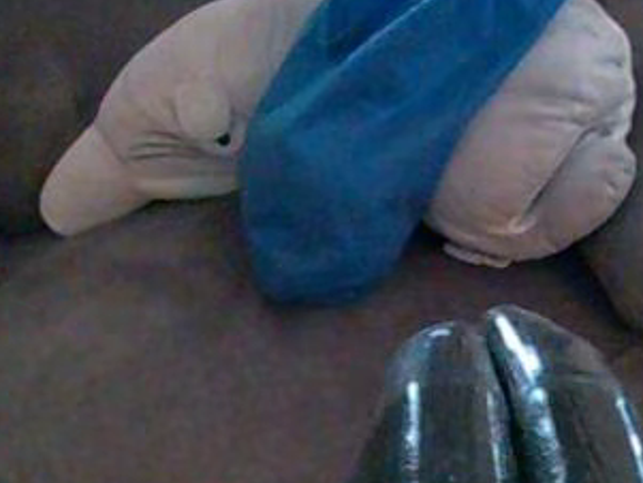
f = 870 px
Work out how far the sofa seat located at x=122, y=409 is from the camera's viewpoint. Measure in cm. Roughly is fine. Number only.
71
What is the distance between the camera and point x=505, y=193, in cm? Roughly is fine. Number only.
69
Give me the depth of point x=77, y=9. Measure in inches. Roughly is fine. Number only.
40
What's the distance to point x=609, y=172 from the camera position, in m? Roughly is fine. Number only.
0.67
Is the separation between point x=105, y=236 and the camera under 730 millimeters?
nope
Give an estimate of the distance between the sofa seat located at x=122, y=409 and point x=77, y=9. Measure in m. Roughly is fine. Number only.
0.51
